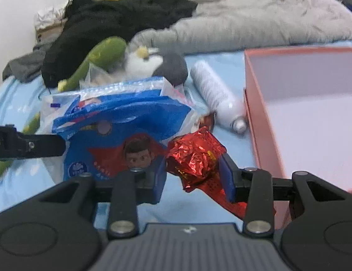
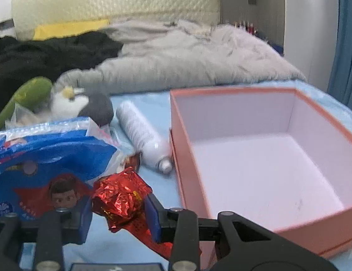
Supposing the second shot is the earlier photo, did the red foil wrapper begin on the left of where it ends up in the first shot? Yes
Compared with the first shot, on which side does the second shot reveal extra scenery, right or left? Right
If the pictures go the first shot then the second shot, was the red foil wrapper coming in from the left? No
